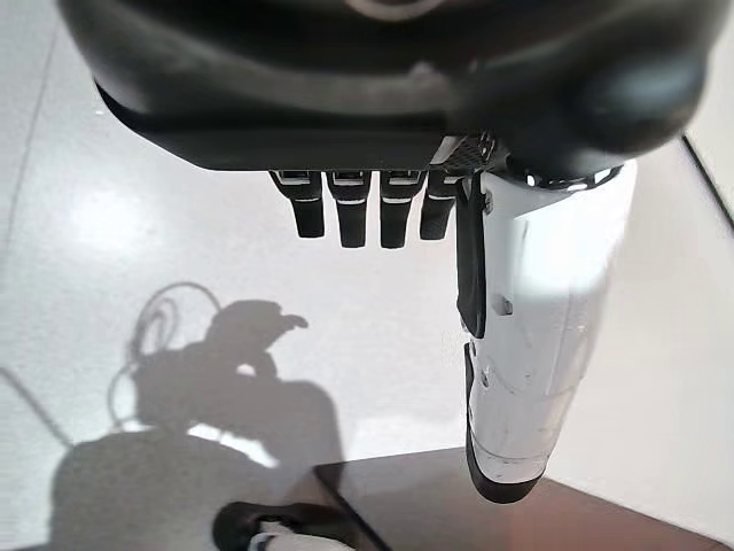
Q1. How far into the scene is pixel (399, 372), counting from the camera? [millimeters]
A1. 603 mm.

Q2. Please determine whether pixel (2, 170) is closer to the camera than pixel (660, 432). (yes/no)
A2. Yes.

Q3. distance from camera to pixel (289, 426)? [millimeters]
A3. 509 mm.

Q4. Depth estimate for pixel (158, 295), please. [millimeters]
A4. 490 mm.

